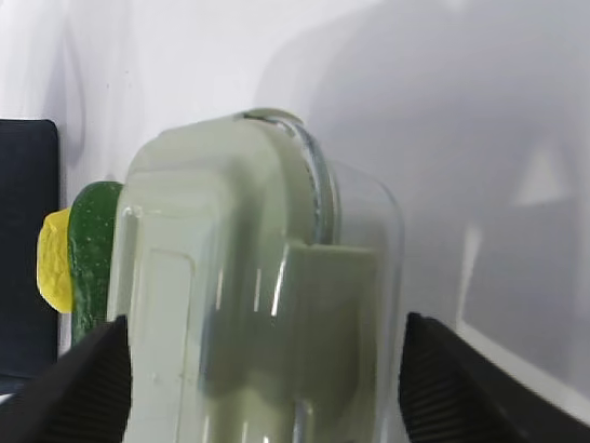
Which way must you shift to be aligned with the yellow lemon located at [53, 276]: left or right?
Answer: left
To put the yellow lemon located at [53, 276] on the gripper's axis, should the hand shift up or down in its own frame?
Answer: down
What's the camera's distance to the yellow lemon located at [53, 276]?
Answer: roughly 33.4 centimetres
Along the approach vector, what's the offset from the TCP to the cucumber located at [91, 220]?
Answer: roughly 16.2 centimetres
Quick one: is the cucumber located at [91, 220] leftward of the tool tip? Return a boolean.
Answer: true
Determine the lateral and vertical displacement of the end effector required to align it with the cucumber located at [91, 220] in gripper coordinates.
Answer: left by 8.8 centimetres and down by 3.4 centimetres
